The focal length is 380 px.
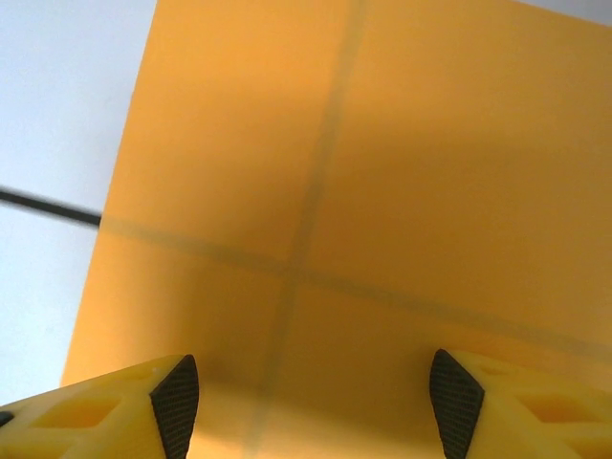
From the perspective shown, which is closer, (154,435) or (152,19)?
(154,435)

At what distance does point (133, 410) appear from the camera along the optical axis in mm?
65

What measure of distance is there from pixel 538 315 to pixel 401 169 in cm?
4.8

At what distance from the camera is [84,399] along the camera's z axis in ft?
0.23

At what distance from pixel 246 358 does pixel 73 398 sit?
0.04 metres

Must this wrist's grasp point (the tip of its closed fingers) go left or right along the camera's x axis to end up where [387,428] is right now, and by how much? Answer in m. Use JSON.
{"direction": "right", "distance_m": 0.019}

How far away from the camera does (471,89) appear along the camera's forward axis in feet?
0.28

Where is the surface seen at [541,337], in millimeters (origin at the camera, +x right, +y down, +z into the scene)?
(57, 25, 90)

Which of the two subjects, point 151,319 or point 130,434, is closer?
point 130,434

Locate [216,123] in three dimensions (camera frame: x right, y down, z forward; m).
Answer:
(-0.022, -0.027, 0.093)

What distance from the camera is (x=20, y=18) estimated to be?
0.312 feet

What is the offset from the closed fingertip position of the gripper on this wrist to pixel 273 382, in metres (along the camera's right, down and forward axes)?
(-0.011, 0.004, 0.005)

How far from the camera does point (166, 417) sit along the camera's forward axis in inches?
3.00

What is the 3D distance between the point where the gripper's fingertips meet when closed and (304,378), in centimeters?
0.5

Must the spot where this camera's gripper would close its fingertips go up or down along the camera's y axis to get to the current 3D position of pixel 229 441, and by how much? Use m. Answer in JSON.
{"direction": "down", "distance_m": 0.021}

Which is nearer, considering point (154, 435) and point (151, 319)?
point (154, 435)

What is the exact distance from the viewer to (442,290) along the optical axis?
0.300ft

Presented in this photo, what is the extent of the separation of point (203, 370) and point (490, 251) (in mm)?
78

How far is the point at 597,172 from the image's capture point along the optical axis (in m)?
0.09

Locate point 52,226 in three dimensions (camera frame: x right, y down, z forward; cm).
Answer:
(-6.7, -0.2, 10.0)

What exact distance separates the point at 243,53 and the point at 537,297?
92 millimetres

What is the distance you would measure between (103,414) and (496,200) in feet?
0.31

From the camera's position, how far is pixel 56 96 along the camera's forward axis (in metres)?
0.10

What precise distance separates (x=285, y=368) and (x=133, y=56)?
0.09 meters

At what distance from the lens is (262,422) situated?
0.10 m
